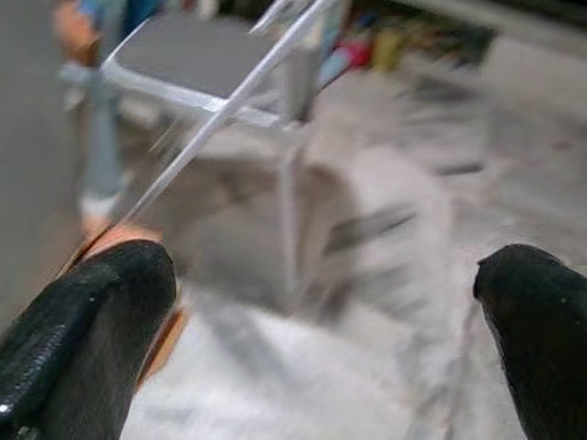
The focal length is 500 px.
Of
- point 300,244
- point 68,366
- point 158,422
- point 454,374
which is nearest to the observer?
point 68,366

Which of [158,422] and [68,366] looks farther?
[158,422]

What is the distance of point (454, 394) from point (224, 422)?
0.437 meters

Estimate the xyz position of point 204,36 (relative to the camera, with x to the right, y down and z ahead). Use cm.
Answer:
(-17.6, -36.0, 100.0)

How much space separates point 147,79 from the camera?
82.8 cm

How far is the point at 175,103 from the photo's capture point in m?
0.835

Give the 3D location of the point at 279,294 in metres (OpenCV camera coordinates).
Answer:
(-0.029, 0.155, 1.042)

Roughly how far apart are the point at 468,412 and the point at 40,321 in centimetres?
99.0

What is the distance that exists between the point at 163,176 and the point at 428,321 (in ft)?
2.041

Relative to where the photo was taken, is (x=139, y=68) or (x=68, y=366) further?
(x=139, y=68)

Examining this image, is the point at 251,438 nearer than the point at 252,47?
Yes

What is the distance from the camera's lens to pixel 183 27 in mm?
1006

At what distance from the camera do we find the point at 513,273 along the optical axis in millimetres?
89

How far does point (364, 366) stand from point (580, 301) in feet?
3.015

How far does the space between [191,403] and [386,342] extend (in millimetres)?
401

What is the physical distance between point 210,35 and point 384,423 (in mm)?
806

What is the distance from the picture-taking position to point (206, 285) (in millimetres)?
1018

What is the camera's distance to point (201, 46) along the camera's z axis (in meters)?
0.963

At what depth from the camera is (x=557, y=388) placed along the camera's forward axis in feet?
0.250

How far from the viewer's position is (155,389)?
32.85 inches

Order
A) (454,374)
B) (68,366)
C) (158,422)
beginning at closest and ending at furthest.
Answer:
(68,366) < (158,422) < (454,374)

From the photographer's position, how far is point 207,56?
94.0 cm

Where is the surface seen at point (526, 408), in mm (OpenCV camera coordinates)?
(40, 32, 86)
